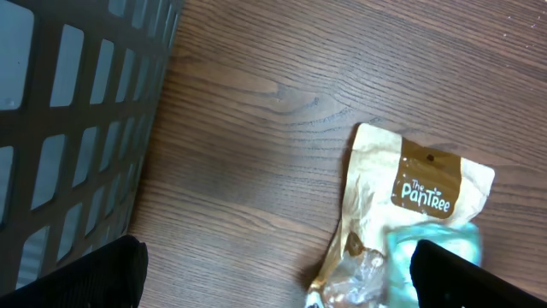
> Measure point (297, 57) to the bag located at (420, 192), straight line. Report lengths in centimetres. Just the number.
16.5
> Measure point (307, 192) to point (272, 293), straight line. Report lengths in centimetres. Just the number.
12.0
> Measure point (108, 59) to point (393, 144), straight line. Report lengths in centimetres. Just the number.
22.7
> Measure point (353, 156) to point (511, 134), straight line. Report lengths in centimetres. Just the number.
16.7
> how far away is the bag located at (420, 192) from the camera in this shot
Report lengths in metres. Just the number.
0.251
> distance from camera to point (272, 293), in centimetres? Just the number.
29.7
